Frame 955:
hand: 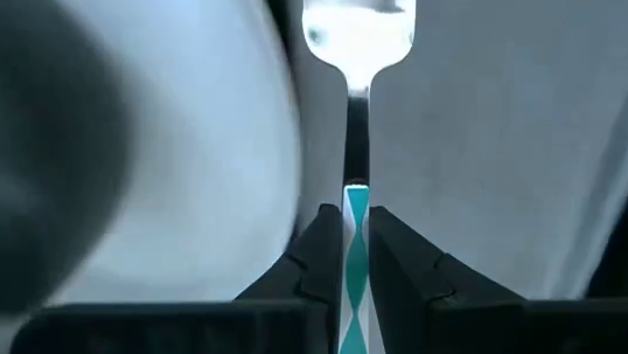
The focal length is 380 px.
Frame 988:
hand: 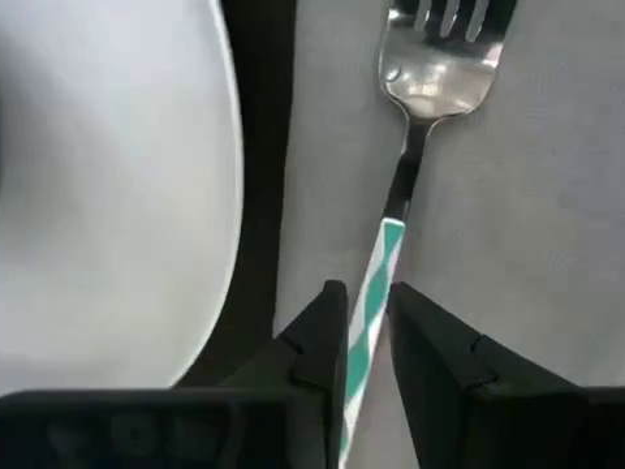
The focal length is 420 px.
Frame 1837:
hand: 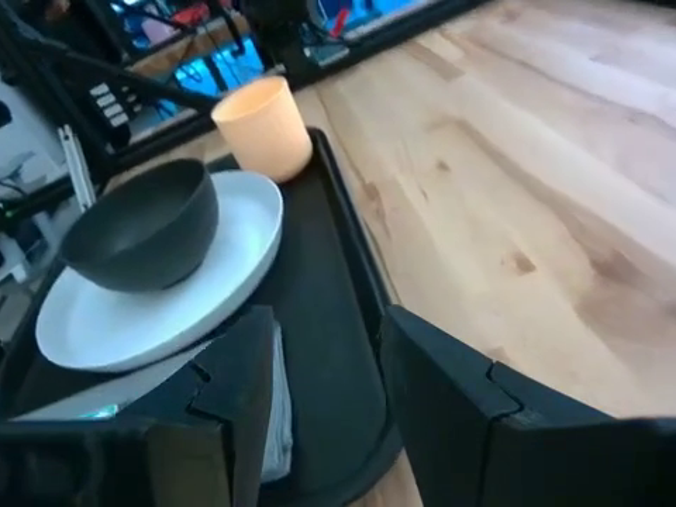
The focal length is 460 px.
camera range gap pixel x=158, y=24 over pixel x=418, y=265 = 53.6in
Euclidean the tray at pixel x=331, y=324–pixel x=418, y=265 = 3.0in
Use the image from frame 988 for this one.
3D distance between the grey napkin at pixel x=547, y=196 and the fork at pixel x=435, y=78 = 1.7in
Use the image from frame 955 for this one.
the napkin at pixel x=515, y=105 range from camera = 5.2in
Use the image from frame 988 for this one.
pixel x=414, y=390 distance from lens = 3.3in
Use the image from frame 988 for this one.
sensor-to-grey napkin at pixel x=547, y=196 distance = 4.3in
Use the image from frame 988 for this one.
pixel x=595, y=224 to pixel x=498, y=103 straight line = 1.7in
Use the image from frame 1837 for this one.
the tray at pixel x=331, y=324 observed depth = 12.7in
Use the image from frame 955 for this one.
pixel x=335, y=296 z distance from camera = 2.6in
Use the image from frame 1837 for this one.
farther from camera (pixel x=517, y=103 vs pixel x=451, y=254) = Pixel x=517, y=103
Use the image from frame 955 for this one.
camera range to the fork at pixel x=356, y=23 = 3.8in
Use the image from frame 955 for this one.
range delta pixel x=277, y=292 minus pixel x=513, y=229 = -3.7in
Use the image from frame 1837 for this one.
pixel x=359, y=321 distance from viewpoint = 12.5in
